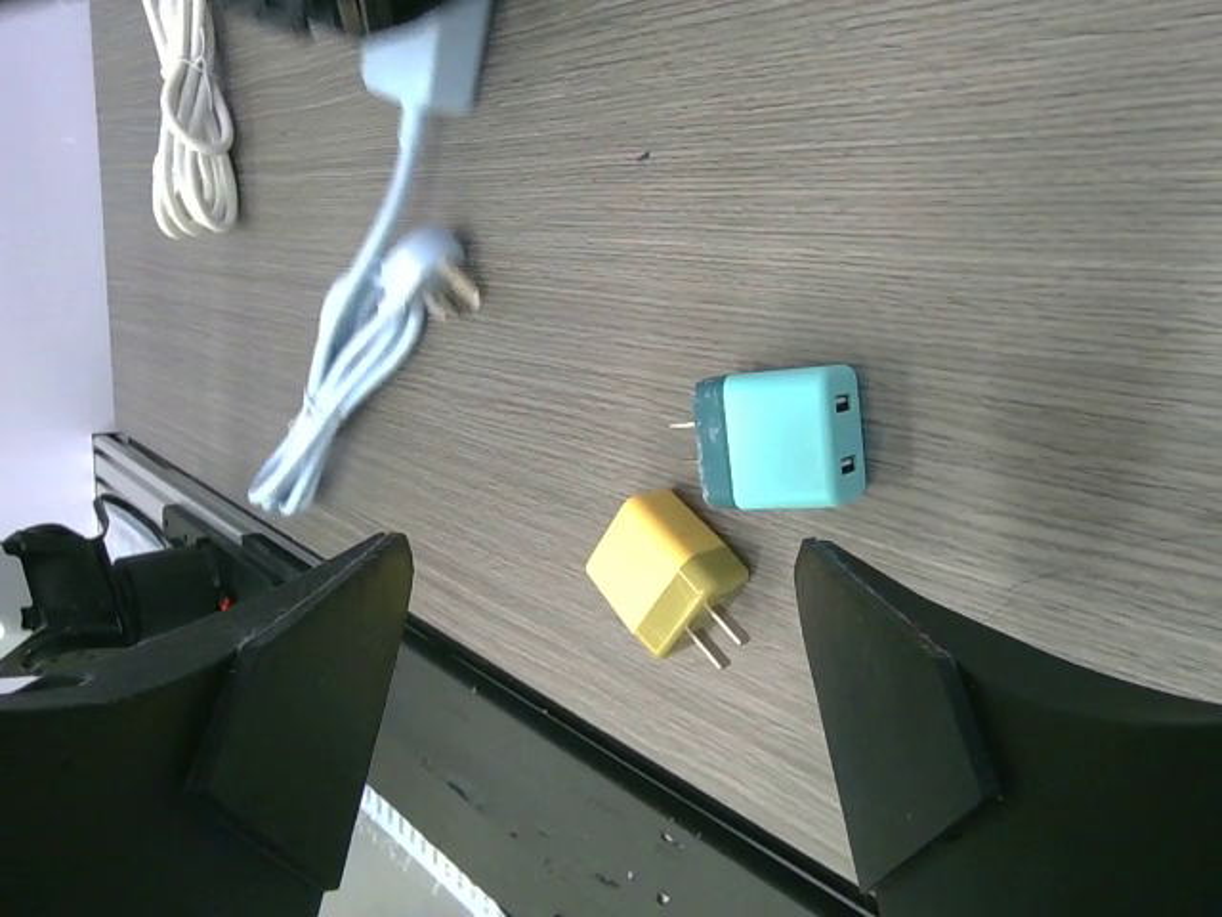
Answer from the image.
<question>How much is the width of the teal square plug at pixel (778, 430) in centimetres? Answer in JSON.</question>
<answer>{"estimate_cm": 4.9}</answer>
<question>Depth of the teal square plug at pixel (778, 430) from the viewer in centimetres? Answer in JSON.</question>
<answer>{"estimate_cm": 21.3}</answer>
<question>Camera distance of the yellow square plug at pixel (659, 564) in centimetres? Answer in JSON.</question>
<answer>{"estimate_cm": 24.9}</answer>
